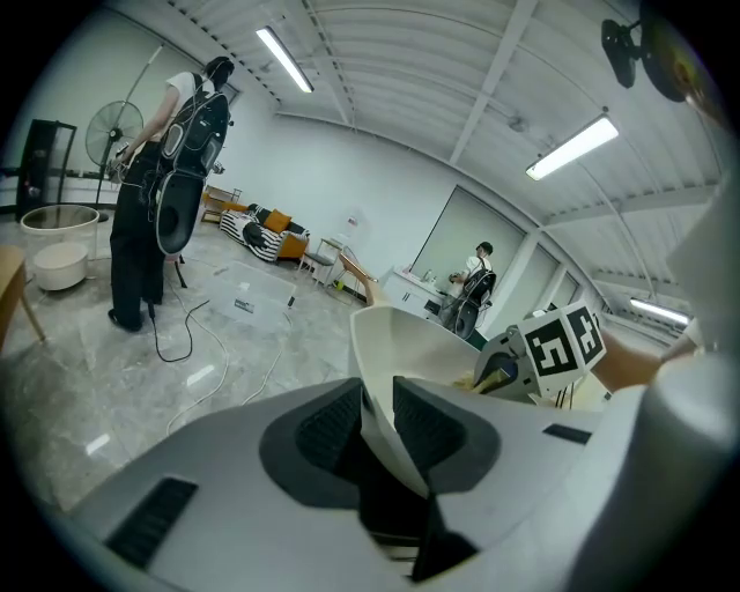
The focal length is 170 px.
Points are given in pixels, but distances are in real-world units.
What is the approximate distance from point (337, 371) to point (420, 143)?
11.012 feet

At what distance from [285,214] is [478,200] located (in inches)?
135.82

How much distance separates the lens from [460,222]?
264.0 centimetres

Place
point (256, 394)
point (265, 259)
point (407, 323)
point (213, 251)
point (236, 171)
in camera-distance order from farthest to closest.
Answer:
point (236, 171)
point (265, 259)
point (213, 251)
point (256, 394)
point (407, 323)

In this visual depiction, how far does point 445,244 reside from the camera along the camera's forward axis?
273.6 cm

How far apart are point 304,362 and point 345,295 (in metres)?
1.68

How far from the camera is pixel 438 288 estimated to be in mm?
2872

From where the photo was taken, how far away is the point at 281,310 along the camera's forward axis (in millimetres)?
1185

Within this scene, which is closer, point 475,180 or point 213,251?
point 213,251

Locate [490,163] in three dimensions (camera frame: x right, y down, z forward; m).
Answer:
(1.728, -1.935, 1.927)

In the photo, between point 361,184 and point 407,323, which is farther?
point 361,184

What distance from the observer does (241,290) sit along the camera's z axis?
1.05 m

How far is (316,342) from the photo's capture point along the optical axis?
141.6 cm

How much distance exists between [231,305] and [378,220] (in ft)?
7.83

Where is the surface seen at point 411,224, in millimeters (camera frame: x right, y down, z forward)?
(610, -1136, 2704)

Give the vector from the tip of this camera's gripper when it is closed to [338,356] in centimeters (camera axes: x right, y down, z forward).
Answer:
(-30.4, 46.9, 128.8)

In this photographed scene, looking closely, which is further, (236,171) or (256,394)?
(236,171)

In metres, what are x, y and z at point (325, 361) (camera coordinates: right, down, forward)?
(-0.371, 0.517, 1.271)

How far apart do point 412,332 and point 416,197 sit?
297.2 centimetres

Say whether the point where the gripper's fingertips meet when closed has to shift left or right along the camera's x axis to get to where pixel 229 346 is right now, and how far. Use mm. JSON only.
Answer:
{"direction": "left", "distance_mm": 919}

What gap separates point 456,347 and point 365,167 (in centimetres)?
325.0

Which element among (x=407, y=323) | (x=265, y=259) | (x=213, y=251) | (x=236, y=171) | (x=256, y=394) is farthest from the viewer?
(x=236, y=171)

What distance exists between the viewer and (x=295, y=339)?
131.8 cm

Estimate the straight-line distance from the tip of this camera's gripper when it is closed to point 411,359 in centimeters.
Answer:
11.5

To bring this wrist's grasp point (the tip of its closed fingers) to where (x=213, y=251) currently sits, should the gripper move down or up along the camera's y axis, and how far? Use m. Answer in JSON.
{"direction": "up", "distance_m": 0.623}

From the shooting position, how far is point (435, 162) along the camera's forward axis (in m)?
2.44

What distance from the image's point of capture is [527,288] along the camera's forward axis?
2.63 metres
